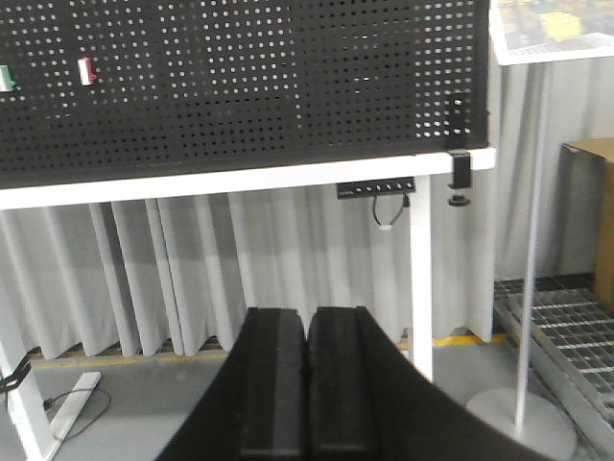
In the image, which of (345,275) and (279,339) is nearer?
(279,339)

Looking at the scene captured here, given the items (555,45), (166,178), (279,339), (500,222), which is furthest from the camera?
(500,222)

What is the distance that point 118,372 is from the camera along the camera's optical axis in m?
1.68

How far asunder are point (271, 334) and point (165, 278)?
1.58 metres

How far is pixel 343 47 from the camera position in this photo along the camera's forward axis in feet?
2.41

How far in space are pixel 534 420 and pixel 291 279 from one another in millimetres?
811

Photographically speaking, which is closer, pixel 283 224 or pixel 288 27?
pixel 288 27

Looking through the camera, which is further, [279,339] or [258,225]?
[258,225]

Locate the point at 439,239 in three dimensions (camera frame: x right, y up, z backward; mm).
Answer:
(438, -77, -1577)

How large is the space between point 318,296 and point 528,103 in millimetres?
939

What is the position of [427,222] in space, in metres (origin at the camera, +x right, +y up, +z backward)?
(0.268, -0.013, -1.062)

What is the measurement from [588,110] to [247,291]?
1.27 metres

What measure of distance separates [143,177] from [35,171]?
0.17 m

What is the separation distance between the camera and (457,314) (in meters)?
1.68

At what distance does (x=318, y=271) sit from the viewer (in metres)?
1.65

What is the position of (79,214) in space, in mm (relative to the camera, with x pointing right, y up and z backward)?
(-749, 6, -1579)

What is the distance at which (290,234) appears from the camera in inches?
61.07

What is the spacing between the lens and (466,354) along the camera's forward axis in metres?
1.63

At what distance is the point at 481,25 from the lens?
28.80 inches

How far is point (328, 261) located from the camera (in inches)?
63.09

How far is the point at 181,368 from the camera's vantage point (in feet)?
5.47

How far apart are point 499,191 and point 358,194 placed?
996mm

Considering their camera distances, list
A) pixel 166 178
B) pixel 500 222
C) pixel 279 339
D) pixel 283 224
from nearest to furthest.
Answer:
pixel 279 339 → pixel 166 178 → pixel 283 224 → pixel 500 222
